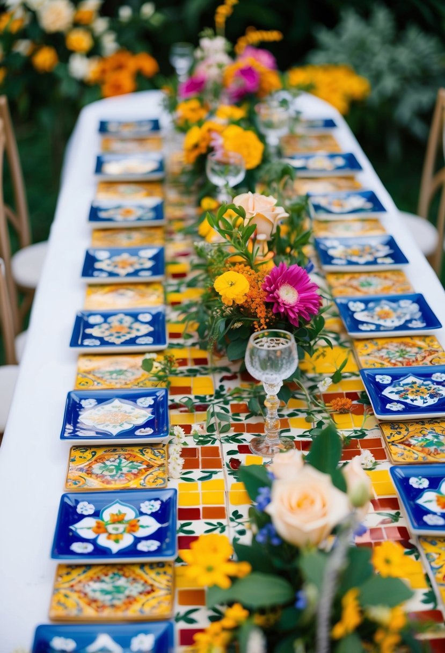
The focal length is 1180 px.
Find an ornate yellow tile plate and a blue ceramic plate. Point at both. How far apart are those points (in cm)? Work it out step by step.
Ornate yellow tile plate: at (112, 592), depth ≈ 141.6 cm
Blue ceramic plate: at (116, 526), depth ≈ 150.4 cm
Offset in the image plane ≈ 6.4 cm
Depth offset = 150.4 − 141.6 = 8.8 cm
Straight-line distance = √(offset in the image plane² + depth offset²) = √(6.4² + 8.8²) = 10.9 cm
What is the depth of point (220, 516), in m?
1.534
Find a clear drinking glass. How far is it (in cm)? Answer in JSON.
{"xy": [272, 375], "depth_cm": 154.3}
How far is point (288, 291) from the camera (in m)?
1.676
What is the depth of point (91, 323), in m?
1.954
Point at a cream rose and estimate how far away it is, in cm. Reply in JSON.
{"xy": [306, 507], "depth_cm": 128.5}
